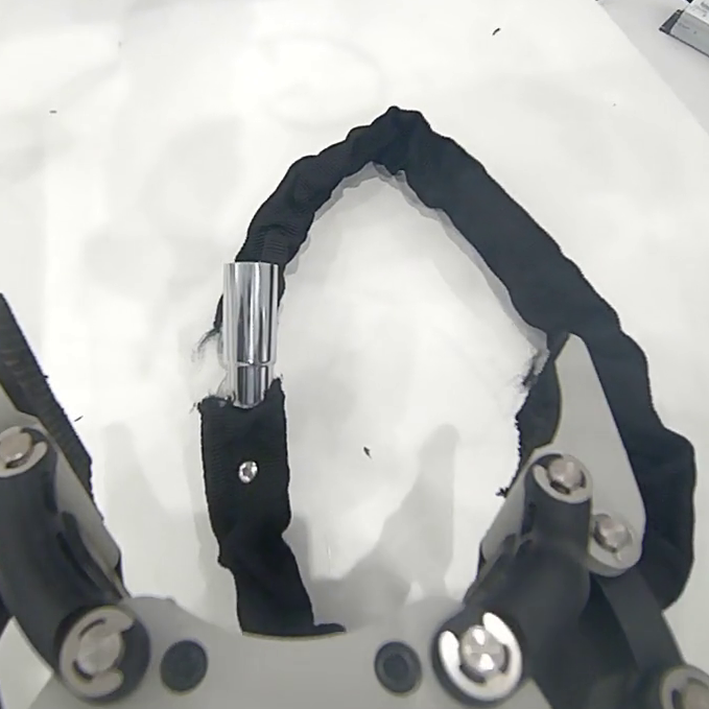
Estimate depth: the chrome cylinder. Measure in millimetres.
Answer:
172 millimetres
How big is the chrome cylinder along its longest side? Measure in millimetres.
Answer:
49 millimetres
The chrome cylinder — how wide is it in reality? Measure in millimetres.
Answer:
19 millimetres
